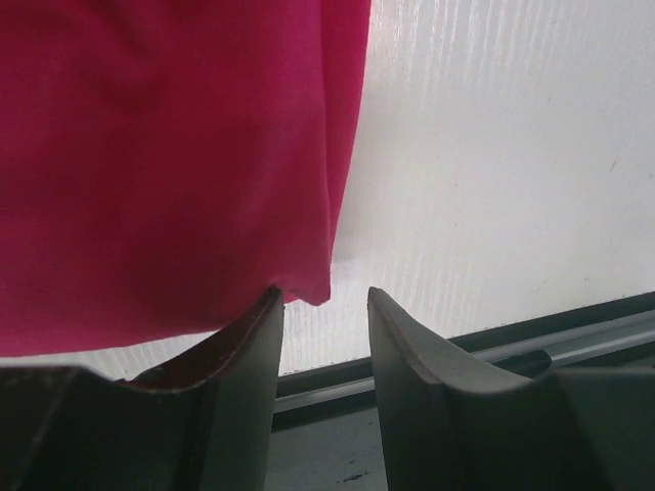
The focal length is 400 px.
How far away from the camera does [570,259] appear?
207mm

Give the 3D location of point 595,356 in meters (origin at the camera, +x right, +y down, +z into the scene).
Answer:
(0.182, 0.072, 0.271)

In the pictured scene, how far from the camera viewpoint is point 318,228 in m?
0.14

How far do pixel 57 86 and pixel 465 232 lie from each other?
0.15 meters

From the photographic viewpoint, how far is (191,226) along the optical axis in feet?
0.41

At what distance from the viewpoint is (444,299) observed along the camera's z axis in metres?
0.19

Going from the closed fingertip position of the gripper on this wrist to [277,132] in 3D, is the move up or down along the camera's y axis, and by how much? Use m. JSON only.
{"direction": "up", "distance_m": 0.052}

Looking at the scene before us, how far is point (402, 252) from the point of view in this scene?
0.562ft

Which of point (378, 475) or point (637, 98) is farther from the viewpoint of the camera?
point (378, 475)

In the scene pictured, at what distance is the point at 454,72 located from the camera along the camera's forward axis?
5.40 inches

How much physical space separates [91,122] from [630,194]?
23.0cm

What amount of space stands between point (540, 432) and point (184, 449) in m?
0.05

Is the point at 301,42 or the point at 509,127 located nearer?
the point at 301,42

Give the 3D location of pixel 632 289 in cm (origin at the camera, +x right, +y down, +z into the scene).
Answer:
(18.4, 2.4, 23.8)

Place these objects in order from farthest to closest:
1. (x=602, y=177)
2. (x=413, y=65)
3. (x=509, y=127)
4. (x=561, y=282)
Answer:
(x=561, y=282) → (x=602, y=177) → (x=509, y=127) → (x=413, y=65)

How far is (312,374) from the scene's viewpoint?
0.642 feet

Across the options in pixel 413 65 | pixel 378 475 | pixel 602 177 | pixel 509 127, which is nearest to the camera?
pixel 413 65

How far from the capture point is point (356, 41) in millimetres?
113

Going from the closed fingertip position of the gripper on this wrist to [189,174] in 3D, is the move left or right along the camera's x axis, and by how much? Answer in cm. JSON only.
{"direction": "left", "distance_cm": 3.9}

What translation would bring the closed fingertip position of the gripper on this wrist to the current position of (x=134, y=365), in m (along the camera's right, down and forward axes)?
(-0.079, 0.030, 0.014)

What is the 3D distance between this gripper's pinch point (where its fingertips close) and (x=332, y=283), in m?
0.02

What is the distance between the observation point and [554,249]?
0.652 feet

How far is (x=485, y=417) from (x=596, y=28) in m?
0.16

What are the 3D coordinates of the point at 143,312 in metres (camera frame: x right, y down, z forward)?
(-0.061, 0.020, 0.131)

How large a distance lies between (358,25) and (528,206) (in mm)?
114

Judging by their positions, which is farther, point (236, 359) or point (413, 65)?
point (413, 65)

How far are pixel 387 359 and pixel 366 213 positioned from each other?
0.221 ft
